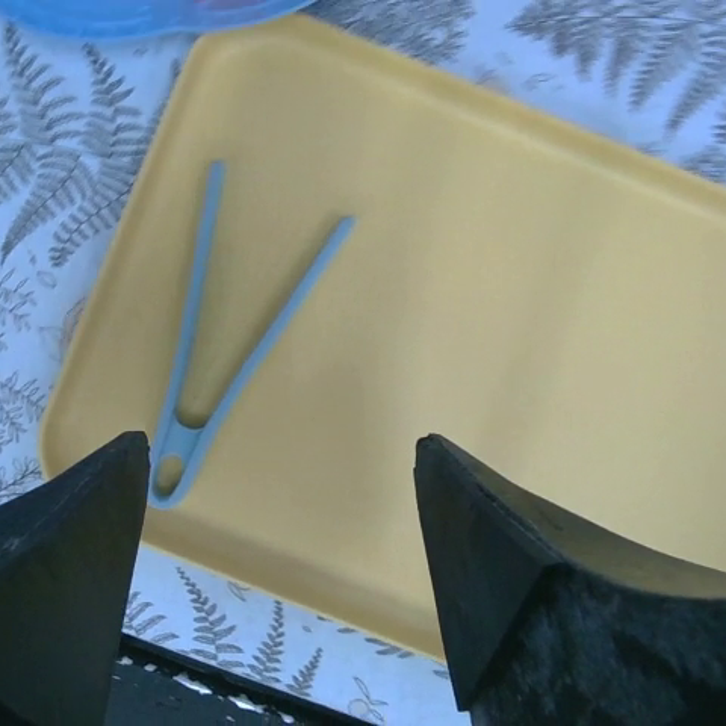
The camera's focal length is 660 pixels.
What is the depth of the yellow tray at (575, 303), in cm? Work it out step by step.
Physical size ≈ 22.9 cm
Edge pixels: (365, 629), (569, 125)
Apparent size = √((569 − 365)² + (629 − 125)²) = 544 px
Depth = focal length × physical size / apparent size = 660 × 22.9 / 544 = 27.8 cm
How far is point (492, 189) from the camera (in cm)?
27.3
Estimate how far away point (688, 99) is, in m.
0.275
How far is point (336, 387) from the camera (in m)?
0.273
